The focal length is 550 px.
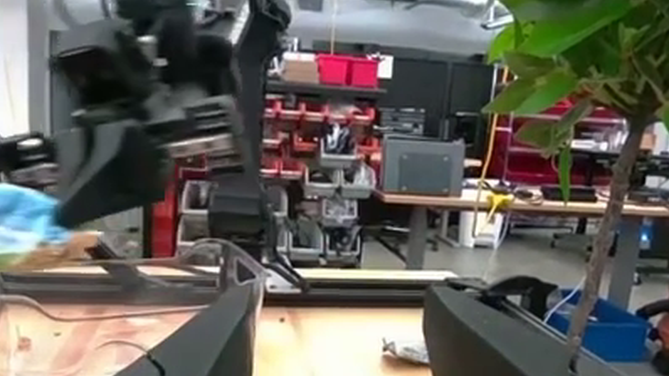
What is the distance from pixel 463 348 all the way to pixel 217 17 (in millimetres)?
547

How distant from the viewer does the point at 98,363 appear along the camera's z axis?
50.3 centimetres

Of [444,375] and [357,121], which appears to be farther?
[357,121]

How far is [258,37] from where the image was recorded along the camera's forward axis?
64.4 centimetres

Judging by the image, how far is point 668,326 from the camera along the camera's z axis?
2.631 meters

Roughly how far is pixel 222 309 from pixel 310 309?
706 millimetres

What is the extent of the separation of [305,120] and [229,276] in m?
1.874

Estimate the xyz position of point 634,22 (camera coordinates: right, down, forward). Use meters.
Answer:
(0.135, -0.074, 0.260)

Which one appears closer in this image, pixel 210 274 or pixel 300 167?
pixel 210 274

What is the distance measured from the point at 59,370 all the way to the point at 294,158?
2058 millimetres

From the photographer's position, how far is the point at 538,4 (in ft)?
0.874

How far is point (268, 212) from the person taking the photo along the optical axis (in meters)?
0.720

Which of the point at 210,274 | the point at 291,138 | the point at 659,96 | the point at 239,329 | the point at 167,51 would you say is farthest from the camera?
the point at 291,138

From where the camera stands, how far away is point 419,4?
4.775 m

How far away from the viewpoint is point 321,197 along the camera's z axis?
8.210ft

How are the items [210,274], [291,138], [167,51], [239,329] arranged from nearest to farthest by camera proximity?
[239,329], [167,51], [210,274], [291,138]

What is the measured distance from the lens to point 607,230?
1.068 ft

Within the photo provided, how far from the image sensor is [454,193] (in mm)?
2502

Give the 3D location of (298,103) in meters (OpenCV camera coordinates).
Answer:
(-0.173, -0.390, 2.524)

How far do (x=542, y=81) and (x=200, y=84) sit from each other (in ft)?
0.903

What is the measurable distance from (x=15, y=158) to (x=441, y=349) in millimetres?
370

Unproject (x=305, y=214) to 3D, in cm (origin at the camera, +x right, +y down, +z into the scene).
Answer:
(-14.1, 12.2, 251.0)

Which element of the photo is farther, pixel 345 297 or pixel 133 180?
pixel 345 297
